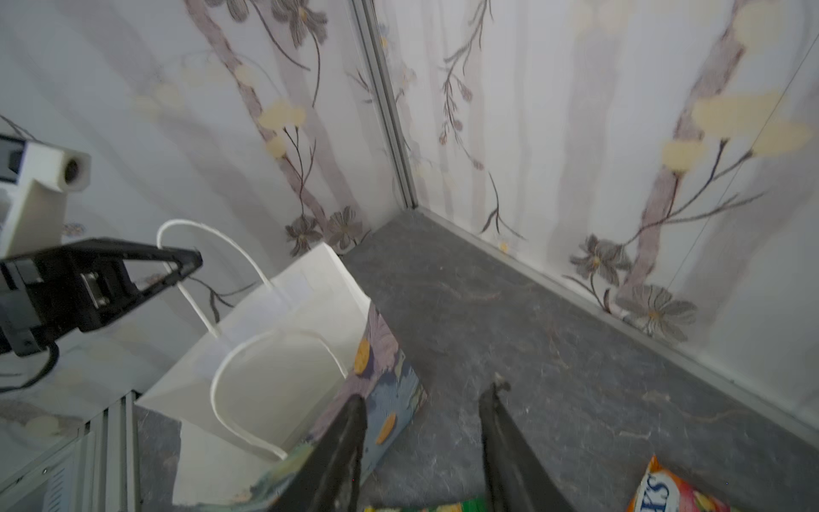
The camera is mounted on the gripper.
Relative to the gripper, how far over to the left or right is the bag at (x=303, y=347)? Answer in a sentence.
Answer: With respect to the gripper tips, the lateral displacement of the bag at (x=303, y=347) is 154 mm to the left.
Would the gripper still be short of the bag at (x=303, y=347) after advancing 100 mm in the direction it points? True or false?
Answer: True
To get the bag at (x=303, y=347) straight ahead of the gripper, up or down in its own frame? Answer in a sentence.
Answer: To aim directly at the bag at (x=303, y=347), the end effector must shift, in its own frame, down.
